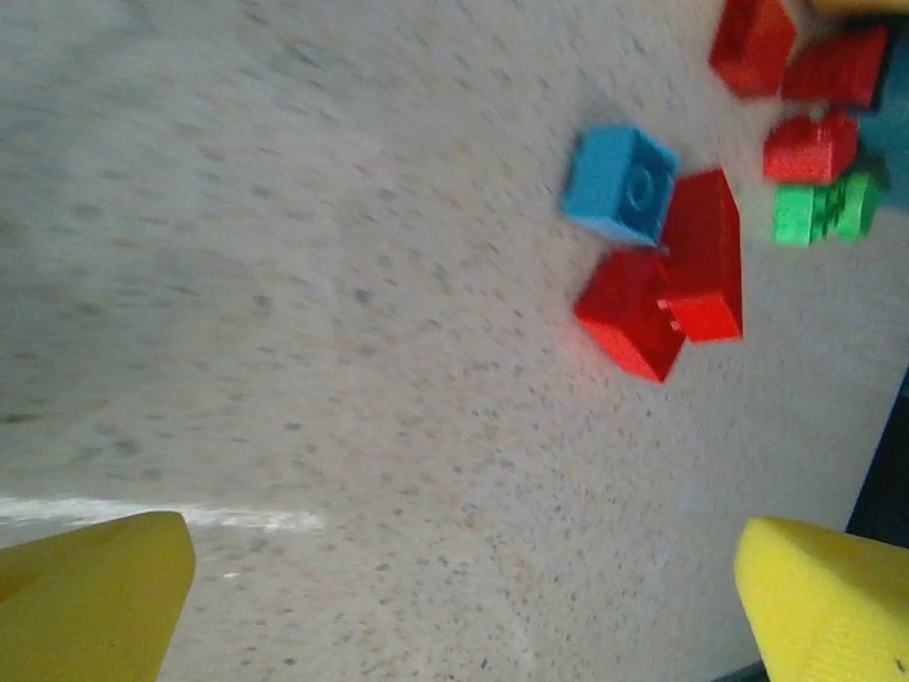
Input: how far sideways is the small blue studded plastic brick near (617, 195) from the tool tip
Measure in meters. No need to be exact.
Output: 0.05m to the right.
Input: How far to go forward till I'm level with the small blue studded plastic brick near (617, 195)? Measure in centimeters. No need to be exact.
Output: 11cm.
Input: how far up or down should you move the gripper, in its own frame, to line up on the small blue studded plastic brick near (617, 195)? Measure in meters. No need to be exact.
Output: 0.03m up.
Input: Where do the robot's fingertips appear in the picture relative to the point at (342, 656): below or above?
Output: Above.
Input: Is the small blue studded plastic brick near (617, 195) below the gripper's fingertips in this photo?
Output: No.
